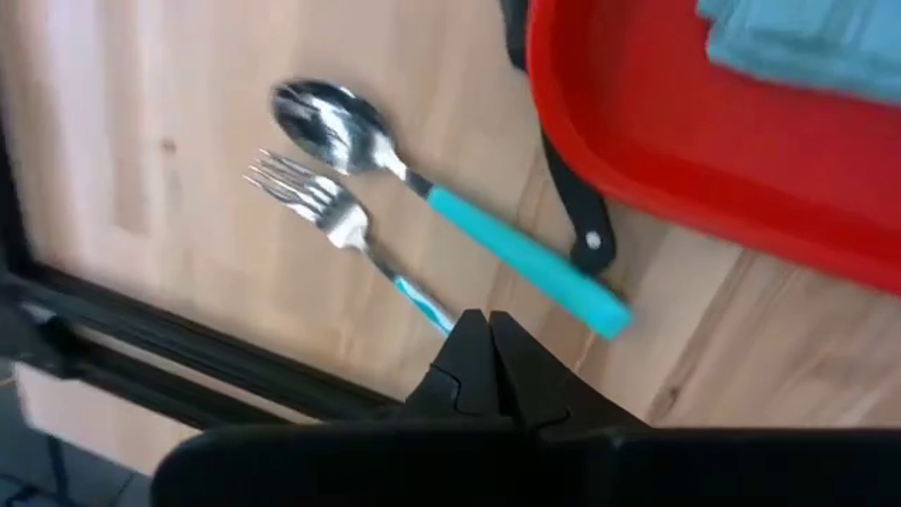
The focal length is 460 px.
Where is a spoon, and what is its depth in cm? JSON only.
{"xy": [327, 117], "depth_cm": 20.5}
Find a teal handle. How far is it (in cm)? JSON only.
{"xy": [573, 290], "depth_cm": 21.4}
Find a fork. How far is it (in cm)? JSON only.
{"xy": [314, 196], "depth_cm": 23.3}
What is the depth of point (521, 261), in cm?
21.5
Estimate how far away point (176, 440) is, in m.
0.32
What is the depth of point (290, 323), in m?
0.27
